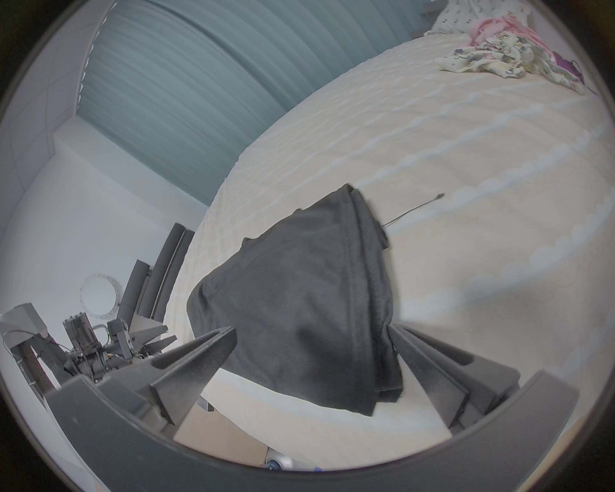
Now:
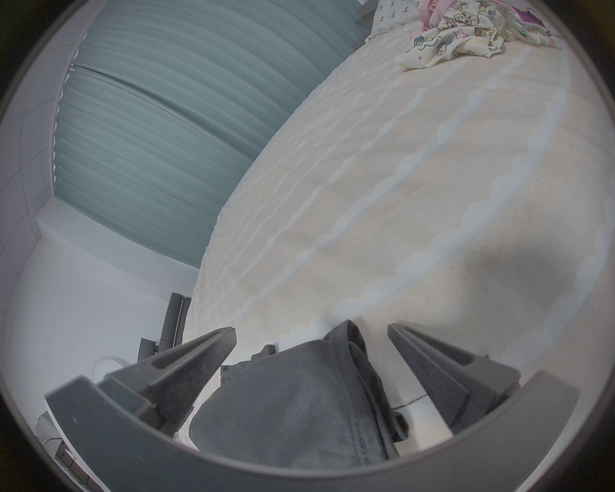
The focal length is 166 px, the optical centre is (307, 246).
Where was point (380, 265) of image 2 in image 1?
[387, 160]
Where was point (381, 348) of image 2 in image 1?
[382, 194]
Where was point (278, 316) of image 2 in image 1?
[309, 196]
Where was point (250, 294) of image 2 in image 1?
[281, 192]
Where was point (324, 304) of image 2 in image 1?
[348, 181]
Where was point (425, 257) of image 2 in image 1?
[413, 157]
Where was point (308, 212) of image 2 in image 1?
[344, 140]
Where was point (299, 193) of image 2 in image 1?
[338, 130]
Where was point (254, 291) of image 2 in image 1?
[287, 189]
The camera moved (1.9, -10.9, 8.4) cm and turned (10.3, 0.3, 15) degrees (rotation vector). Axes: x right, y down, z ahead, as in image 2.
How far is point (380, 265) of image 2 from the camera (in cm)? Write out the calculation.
In image 1: (387, 160)
Lens distortion: too large to triangulate
Estimated depth ≈ 11.6 cm
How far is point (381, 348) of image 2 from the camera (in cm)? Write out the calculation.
In image 1: (382, 194)
Lens distortion: too large to triangulate
Estimated depth ≈ 9.1 cm
